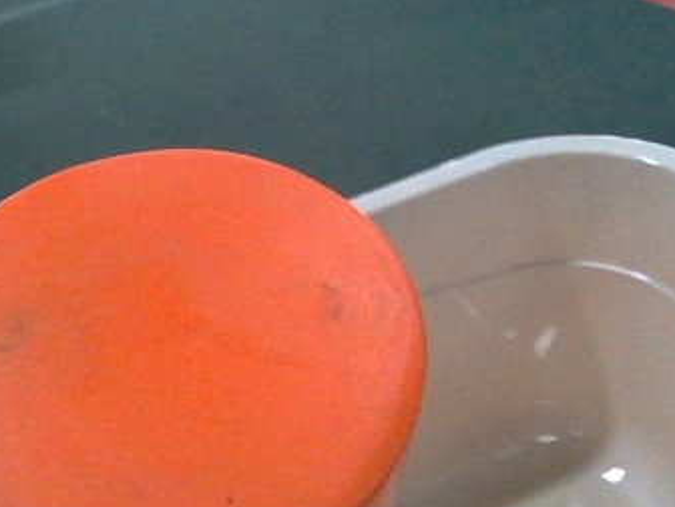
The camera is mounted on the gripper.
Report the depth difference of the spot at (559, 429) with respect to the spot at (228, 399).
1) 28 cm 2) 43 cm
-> 1
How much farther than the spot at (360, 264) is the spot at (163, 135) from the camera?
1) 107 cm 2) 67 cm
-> 2
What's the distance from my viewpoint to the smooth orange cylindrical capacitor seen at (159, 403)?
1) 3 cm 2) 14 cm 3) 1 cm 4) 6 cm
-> 4
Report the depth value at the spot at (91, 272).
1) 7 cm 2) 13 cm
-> 1
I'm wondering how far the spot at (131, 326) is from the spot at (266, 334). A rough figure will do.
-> 1 cm
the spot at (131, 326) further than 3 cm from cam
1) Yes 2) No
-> 1
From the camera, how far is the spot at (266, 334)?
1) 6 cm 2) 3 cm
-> 1
